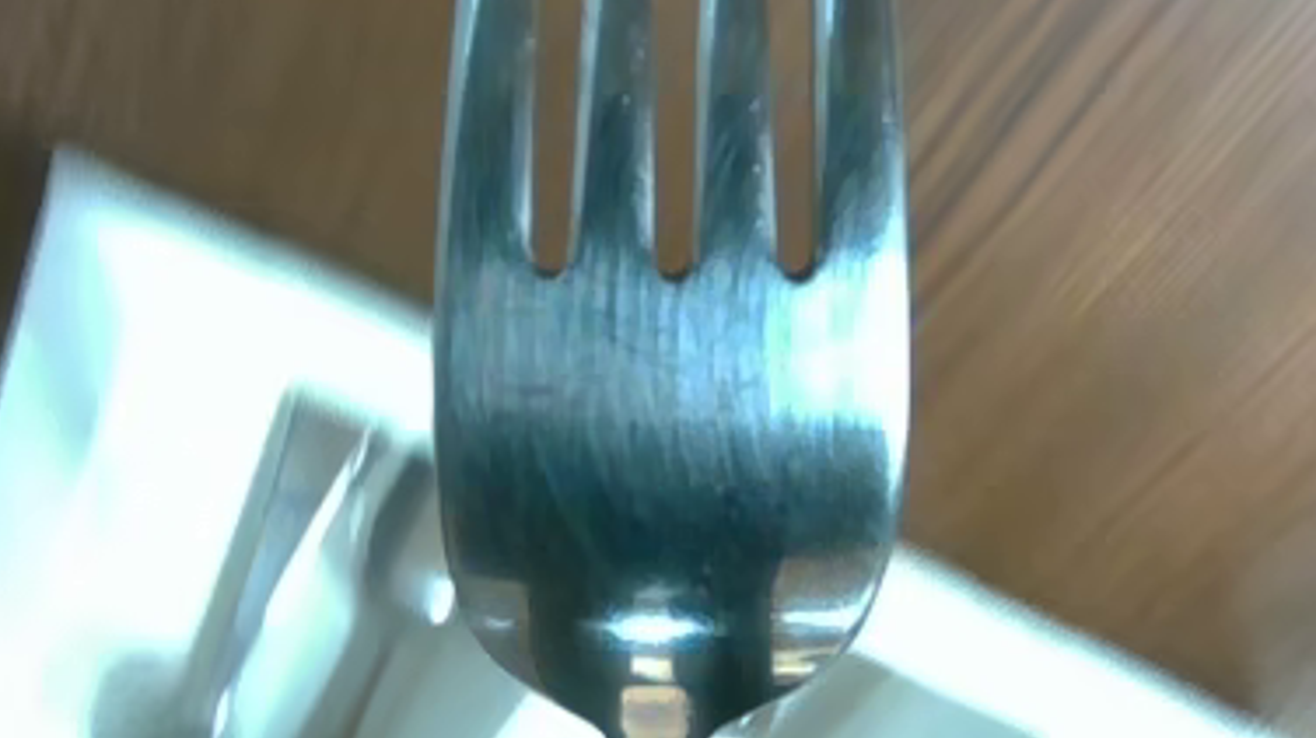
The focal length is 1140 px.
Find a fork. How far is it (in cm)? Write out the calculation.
Position in the image: (670, 410)
Edges: (435, 386), (904, 386)
Apparent span = 904 − 435 = 469 px
True span ≈ 3.6 cm
Distance = focal length × true span / apparent span = 1140 × 3.6 / 469 = 8.8 cm
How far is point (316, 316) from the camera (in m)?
0.188
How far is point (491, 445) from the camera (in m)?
0.086
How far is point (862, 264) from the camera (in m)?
0.087
